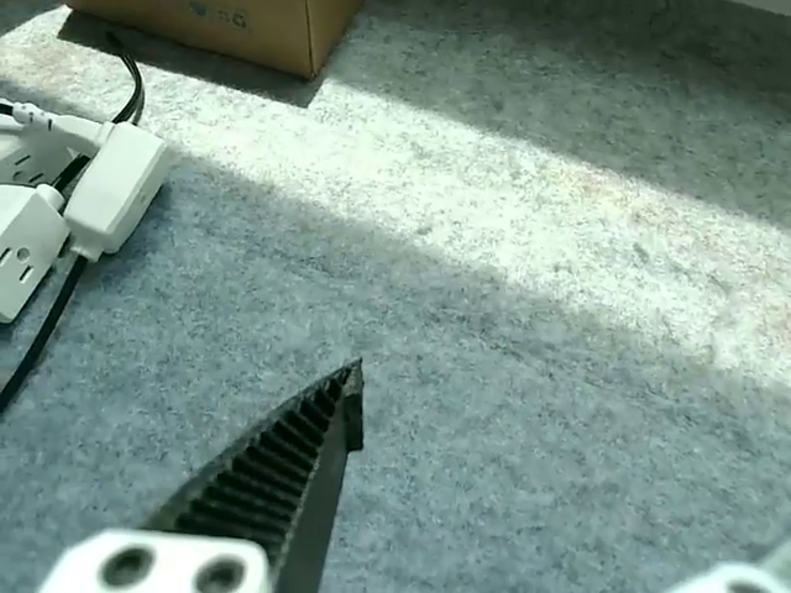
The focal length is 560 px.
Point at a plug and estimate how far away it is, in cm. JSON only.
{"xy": [111, 198], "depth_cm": 21.4}
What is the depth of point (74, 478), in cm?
18.9
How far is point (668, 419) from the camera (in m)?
0.213
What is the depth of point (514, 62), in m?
0.311
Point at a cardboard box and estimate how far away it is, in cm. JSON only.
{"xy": [289, 36], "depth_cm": 27.4}
